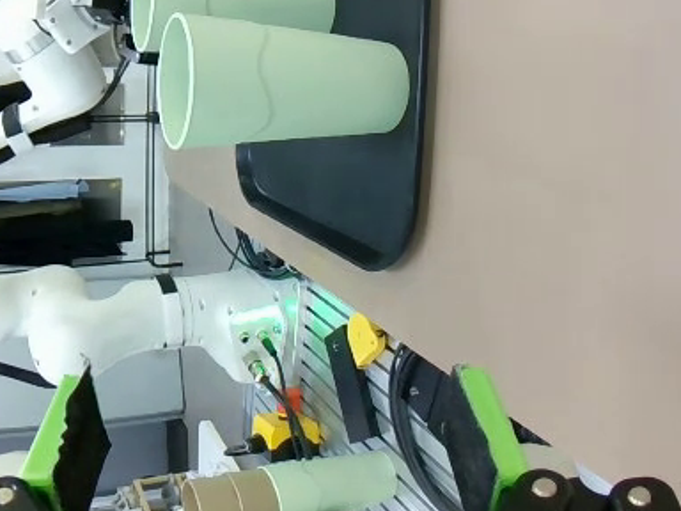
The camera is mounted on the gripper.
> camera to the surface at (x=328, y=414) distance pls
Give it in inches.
35.6 inches.
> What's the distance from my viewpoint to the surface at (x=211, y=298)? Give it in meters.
0.942 meters.
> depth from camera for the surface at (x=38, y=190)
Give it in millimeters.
3725 millimeters.
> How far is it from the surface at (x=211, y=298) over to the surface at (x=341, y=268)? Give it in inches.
17.5 inches.
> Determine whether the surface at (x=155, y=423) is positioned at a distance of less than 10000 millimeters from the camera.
Yes.
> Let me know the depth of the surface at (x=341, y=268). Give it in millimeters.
544 millimeters.
